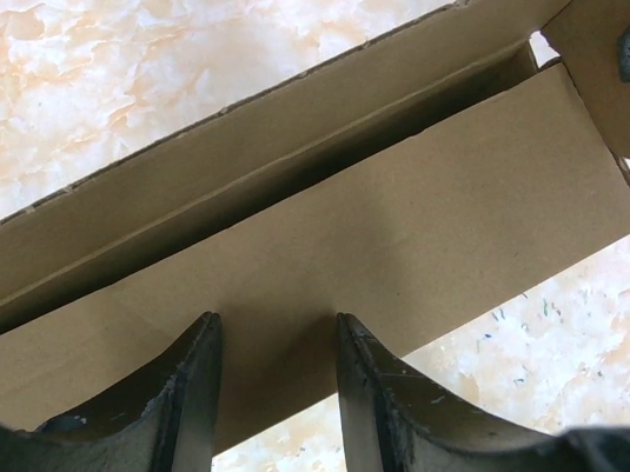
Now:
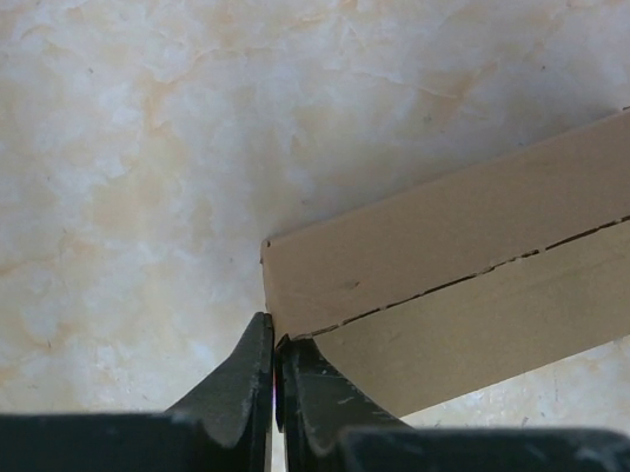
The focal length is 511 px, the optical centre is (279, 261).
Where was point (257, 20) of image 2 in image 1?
[29, 147]
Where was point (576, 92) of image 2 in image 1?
hidden
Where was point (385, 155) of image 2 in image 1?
hidden
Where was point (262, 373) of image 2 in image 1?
on the gripper
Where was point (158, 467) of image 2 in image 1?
on the gripper
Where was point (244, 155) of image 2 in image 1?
hidden
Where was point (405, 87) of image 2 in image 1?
hidden
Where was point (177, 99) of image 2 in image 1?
out of view
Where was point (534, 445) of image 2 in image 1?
on the gripper
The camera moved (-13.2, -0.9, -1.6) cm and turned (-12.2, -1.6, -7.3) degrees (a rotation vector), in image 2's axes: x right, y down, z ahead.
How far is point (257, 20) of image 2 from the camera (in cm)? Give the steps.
Match in image 1: (29, 147)
Lens distortion: small
Without the rotation = (29, 147) rotated by (12.2, 1.6, 7.3) degrees = (52, -5)
Shift in x = 52 - 257 = -205 px
Pixels from centre = 52 - 279 = -227 px
Depth = (focal length * move right - pixels from centre * move ahead) / shift = (511 * (-13.2) - (-227) * (-1.6)) / (-205) = (-6745.2 - 363.2) / (-205) = -7108.4 / (-205) = 34.7 cm
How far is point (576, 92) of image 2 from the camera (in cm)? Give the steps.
Match in image 1: hidden, so can't triangulate
Depth by eye ≈ 34.6 cm
